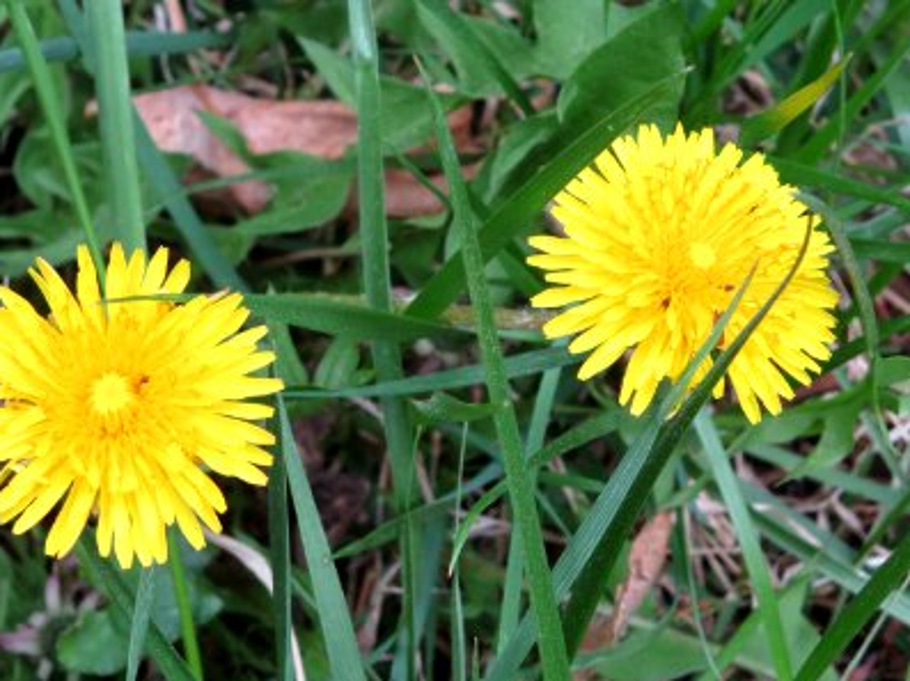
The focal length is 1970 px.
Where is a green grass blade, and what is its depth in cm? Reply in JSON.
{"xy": [445, 377], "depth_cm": 24.0}
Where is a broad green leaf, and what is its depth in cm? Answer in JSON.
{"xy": [393, 106], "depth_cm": 26.5}
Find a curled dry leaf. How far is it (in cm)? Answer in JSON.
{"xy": [273, 138], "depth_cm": 29.0}
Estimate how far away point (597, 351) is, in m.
0.220
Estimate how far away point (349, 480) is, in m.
0.279
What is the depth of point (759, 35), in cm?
25.1
